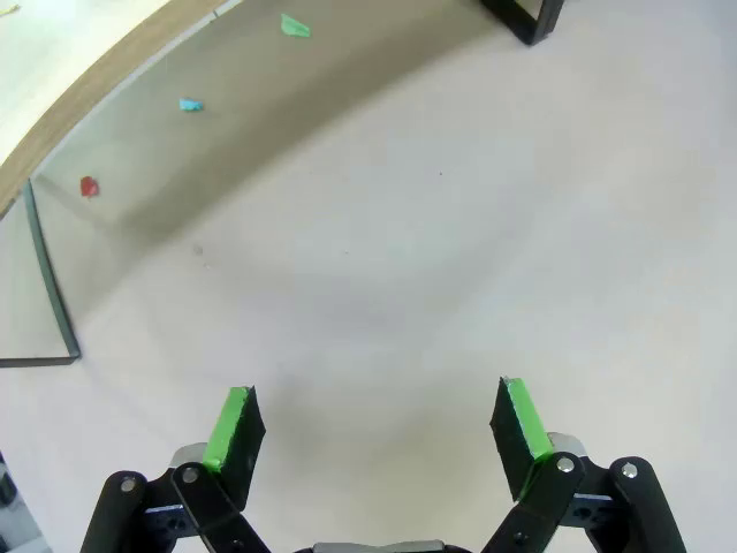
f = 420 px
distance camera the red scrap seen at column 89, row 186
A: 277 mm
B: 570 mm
A
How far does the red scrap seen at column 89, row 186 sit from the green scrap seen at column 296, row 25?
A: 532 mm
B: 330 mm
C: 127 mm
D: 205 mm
D
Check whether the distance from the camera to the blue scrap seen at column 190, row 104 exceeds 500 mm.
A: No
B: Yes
A
